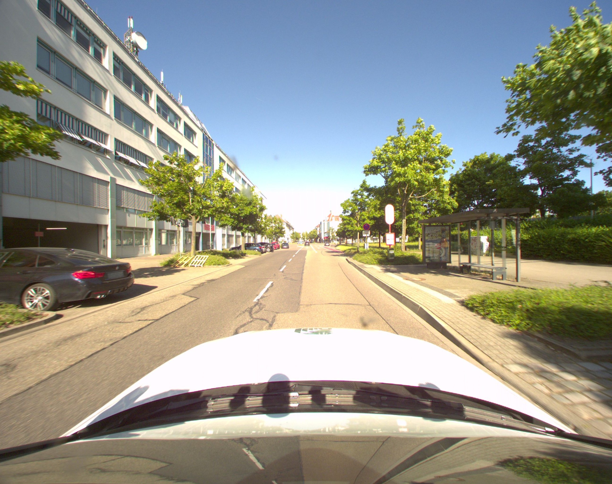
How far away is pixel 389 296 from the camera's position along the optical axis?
650 cm

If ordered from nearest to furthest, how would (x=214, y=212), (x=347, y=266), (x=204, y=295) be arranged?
(x=204, y=295)
(x=347, y=266)
(x=214, y=212)

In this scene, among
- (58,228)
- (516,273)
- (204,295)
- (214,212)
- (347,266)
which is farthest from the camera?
(58,228)

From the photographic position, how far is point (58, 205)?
14.8m

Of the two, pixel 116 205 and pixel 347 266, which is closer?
pixel 347 266

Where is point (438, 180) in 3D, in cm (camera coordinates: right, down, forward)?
(783, -360, 1401)

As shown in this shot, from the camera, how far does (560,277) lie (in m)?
7.80

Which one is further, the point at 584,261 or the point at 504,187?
the point at 504,187

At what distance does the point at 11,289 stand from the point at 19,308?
1.52 m

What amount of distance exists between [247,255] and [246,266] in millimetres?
11518

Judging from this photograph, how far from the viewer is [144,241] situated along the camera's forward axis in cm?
2288

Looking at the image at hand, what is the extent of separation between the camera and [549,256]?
13147mm

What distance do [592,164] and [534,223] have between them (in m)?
6.76

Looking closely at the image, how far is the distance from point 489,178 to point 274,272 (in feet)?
85.6

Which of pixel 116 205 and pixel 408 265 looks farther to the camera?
pixel 116 205

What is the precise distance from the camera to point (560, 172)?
20200mm

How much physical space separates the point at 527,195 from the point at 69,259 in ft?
94.5

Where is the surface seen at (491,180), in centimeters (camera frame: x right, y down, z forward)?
(1667, -545, 2106)

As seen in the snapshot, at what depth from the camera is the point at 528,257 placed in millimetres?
14111

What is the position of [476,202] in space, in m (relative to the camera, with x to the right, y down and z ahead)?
(21.31, -4.82, 29.33)

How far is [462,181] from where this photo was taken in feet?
86.9

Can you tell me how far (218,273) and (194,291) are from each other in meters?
4.52

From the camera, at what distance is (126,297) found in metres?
6.47
